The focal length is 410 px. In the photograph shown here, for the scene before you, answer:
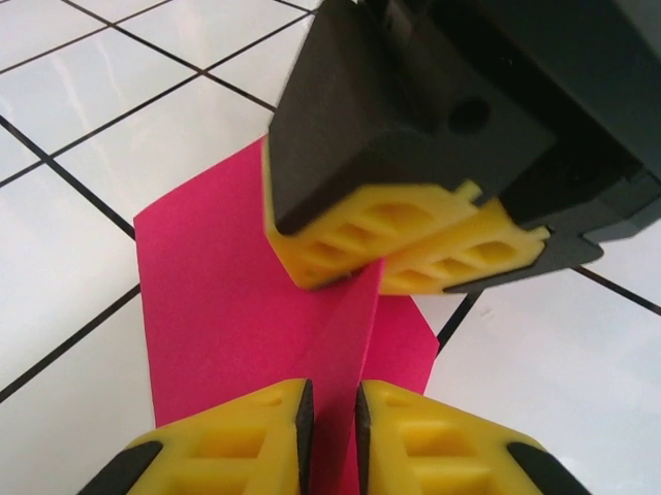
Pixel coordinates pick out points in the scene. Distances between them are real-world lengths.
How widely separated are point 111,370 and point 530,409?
13.7 centimetres

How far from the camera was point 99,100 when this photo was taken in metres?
0.23

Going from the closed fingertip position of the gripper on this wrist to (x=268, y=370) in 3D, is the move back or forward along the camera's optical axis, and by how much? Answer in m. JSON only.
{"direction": "forward", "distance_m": 0.034}

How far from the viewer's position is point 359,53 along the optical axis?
0.215 ft

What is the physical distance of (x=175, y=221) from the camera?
17.0 cm

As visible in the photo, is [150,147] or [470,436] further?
[150,147]

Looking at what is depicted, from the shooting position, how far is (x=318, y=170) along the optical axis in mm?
70

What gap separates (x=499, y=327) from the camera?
14.3 cm

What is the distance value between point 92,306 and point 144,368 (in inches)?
1.39

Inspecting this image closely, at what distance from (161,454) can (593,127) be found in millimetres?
82

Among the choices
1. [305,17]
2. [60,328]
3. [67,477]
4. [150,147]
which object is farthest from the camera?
[305,17]

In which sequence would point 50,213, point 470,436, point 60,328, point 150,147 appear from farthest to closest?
point 150,147, point 50,213, point 60,328, point 470,436

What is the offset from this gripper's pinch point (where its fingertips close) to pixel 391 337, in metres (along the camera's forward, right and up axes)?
(0.045, 0.020, 0.004)

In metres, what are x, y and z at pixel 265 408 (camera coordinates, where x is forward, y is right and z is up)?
(0.075, -0.012, -0.029)

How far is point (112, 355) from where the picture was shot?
0.14 m

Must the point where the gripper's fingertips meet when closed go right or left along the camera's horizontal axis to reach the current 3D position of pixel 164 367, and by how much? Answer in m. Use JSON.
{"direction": "left", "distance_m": 0.056}

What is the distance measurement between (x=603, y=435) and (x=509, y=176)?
10.4 centimetres

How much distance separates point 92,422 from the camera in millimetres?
127

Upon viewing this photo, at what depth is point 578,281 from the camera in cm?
15.4

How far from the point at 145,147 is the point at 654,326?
23.0 cm

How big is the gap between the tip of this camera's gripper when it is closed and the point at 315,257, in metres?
0.03

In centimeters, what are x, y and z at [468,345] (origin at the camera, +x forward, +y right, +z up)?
(14.0, 4.8, -3.3)

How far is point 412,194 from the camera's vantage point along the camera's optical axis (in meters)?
0.07

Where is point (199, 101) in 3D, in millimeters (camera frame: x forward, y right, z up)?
(228, -72, 83)

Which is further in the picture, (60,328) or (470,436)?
(60,328)

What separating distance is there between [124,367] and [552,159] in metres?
0.14
